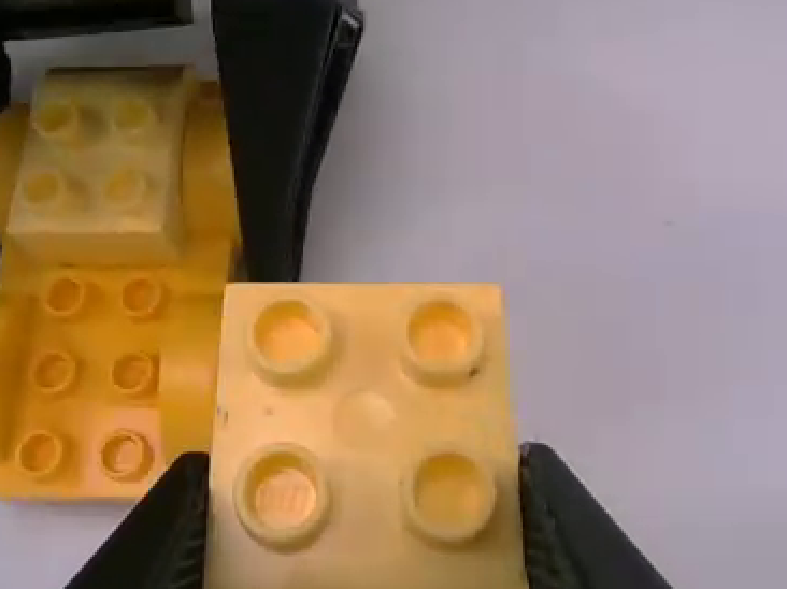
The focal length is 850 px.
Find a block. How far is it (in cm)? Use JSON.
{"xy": [366, 570], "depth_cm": 8.4}
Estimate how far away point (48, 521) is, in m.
0.180
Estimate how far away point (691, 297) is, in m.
0.196
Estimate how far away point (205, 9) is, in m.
0.235
